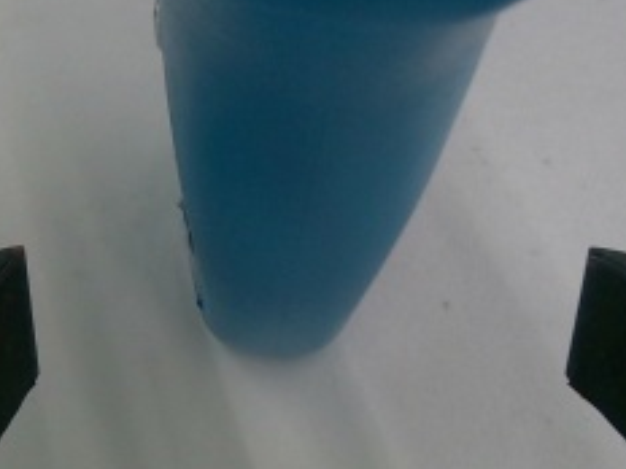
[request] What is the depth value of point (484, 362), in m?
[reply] 0.179
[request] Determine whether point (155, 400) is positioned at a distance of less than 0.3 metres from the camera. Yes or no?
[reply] Yes
